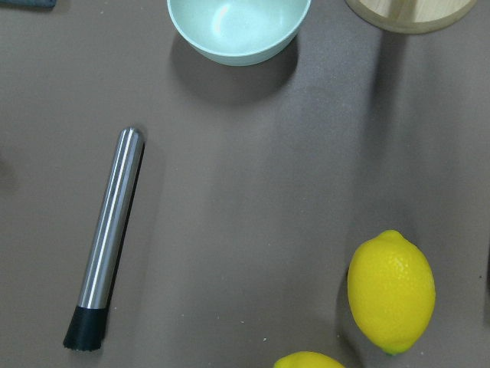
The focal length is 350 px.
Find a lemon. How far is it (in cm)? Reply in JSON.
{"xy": [390, 291], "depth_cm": 25.7}
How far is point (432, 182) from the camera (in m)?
0.329
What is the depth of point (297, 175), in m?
0.342
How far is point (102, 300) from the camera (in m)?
0.321
